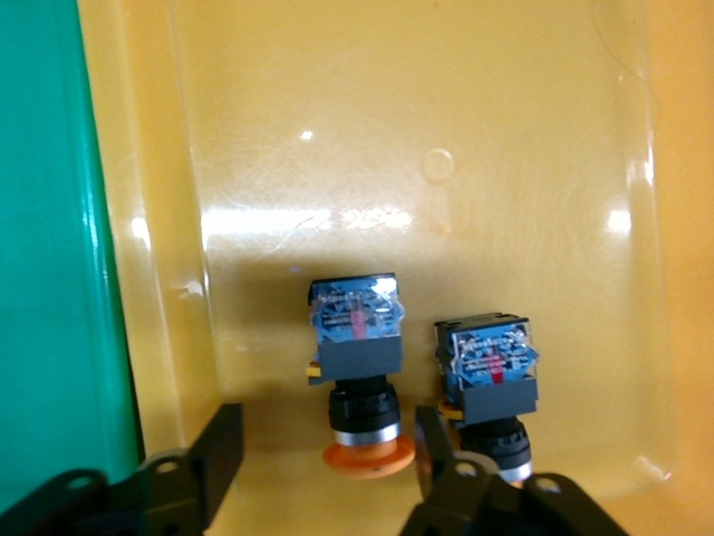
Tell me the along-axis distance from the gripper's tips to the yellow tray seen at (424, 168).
0.044m.
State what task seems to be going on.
Picking up a component from a tray
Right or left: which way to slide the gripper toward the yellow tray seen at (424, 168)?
Right.
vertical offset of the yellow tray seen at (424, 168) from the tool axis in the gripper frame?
Up 0.101m.
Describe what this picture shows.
Seen from above, a black gripper reaches over a shiny yellow tray holding two switch-like components with blue and dark bodies, with a green surface at the left.
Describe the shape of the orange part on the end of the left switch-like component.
It is a round, flattened disc, like a mushroom-shaped button head.
